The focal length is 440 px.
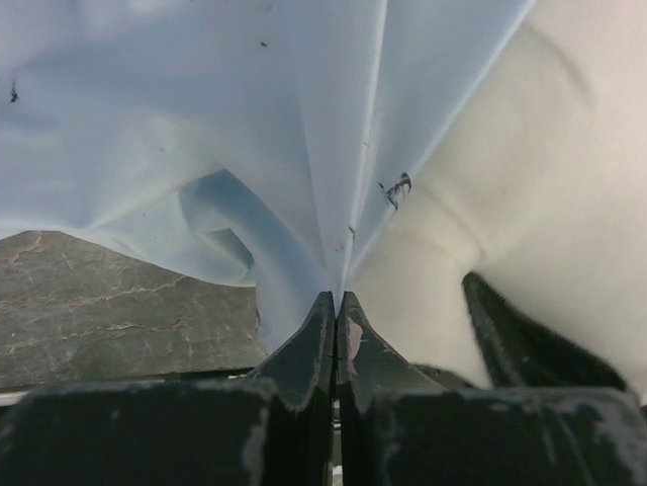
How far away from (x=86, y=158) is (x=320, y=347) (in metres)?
0.170

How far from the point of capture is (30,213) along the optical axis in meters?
0.214

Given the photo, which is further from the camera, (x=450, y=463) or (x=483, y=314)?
(x=483, y=314)

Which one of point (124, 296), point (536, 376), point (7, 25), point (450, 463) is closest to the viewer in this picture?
point (450, 463)

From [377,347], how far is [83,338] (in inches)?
10.64

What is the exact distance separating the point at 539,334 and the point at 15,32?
0.267m

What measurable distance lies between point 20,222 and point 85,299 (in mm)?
85

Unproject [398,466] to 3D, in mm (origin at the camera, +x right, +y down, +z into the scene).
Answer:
(5, 15, 29)

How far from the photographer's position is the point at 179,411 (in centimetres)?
3.2

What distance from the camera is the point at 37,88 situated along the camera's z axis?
0.668 ft

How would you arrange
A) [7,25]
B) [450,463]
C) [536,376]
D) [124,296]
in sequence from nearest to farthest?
[450,463], [536,376], [7,25], [124,296]

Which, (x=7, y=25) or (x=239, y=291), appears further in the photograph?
(x=239, y=291)

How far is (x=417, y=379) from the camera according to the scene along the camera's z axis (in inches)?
3.01

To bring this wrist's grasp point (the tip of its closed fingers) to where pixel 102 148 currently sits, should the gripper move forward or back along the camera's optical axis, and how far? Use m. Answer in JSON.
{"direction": "forward", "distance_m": 0.057}

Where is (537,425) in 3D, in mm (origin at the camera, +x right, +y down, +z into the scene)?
(15, 13, 30)

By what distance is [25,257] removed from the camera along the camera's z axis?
0.266 m

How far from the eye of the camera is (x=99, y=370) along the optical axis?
30.9 centimetres

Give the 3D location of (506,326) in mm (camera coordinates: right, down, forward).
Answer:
(78, 35, 181)

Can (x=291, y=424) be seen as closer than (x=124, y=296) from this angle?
Yes

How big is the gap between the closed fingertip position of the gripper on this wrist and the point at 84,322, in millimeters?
219

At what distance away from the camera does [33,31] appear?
0.654ft

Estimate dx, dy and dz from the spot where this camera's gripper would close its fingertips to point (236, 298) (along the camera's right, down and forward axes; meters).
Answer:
(-0.067, 0.020, 0.166)

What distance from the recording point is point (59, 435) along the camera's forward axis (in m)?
0.031

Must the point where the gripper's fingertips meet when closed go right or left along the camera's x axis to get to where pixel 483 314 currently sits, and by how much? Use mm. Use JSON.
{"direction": "right", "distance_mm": 63}

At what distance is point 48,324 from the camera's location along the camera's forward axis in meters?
0.287

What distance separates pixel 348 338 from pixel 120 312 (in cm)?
24.4
